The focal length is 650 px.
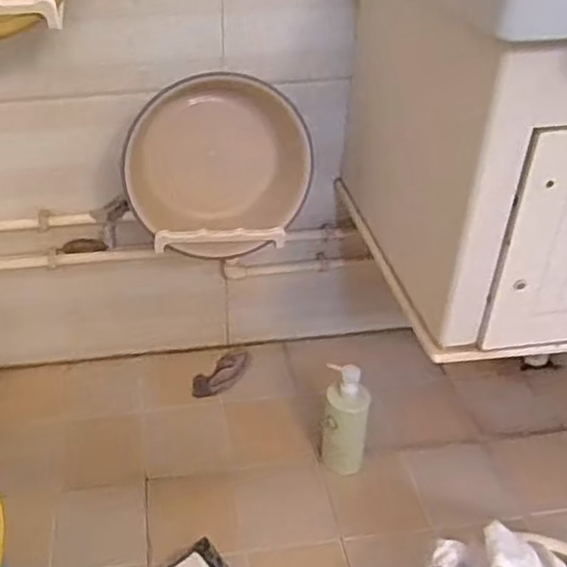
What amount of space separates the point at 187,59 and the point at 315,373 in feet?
2.188

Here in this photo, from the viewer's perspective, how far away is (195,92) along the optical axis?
3.380 ft

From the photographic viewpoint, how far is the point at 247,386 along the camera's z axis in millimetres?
1322

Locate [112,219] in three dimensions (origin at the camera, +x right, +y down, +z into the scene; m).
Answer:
(-0.304, -0.114, 1.128)

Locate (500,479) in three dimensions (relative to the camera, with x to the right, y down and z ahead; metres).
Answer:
(0.359, 0.324, 1.187)

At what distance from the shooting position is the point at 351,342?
4.489ft

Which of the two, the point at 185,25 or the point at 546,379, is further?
the point at 546,379

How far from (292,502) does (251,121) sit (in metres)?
0.635

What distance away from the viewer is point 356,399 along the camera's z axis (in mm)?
1096

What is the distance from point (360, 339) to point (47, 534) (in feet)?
2.234

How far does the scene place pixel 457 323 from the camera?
0.854 m

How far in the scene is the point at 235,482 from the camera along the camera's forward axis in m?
1.157

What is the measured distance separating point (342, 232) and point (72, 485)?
0.658 metres

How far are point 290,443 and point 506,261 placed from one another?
57.6 cm

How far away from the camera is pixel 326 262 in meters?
1.321

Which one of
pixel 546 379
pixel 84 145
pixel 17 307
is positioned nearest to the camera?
pixel 84 145

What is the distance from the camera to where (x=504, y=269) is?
0.810 meters

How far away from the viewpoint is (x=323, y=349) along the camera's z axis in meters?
1.383

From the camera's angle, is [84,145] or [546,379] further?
[546,379]

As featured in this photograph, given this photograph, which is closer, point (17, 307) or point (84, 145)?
point (84, 145)

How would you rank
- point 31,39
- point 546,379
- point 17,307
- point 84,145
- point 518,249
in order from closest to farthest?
point 518,249 < point 31,39 < point 84,145 < point 17,307 < point 546,379

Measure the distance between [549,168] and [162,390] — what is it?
847 millimetres

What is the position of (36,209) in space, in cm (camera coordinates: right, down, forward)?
(-45.0, -13.3, 113.9)
